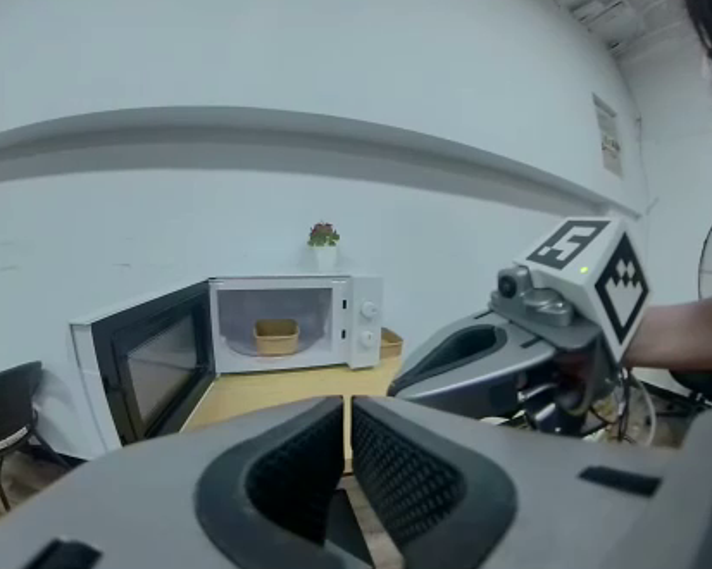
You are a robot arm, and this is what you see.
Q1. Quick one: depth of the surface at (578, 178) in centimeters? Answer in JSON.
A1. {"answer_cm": 114.9}

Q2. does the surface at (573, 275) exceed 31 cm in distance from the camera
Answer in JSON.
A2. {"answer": false}

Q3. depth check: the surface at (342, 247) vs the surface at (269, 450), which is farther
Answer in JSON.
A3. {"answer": "surface at (342, 247)"}

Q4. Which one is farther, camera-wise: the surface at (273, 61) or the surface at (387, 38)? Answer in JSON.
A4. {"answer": "surface at (387, 38)"}

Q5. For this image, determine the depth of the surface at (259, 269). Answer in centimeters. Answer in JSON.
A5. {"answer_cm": 89.1}

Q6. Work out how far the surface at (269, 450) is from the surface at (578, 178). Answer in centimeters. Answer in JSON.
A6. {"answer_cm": 179.6}

